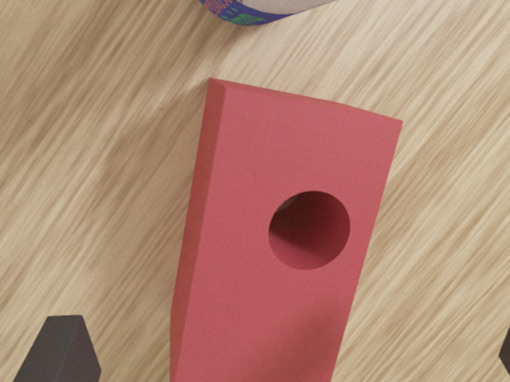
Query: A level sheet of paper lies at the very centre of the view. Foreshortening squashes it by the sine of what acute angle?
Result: 71°
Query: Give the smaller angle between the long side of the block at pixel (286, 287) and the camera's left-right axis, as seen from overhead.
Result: 79°
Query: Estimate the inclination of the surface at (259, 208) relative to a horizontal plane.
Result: 0°
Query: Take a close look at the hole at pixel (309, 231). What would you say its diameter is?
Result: 2.9cm
